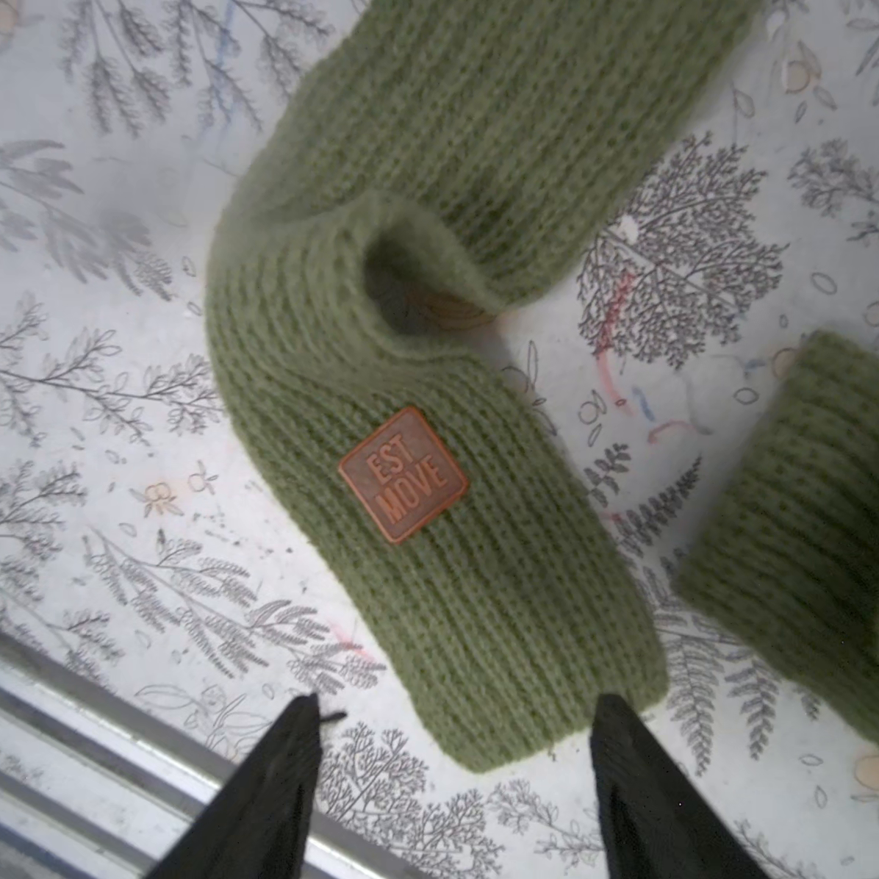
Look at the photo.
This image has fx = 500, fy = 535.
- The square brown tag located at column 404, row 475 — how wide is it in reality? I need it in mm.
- Roughly 30 millimeters
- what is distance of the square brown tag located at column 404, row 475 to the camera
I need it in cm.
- Roughly 15.2 centimeters
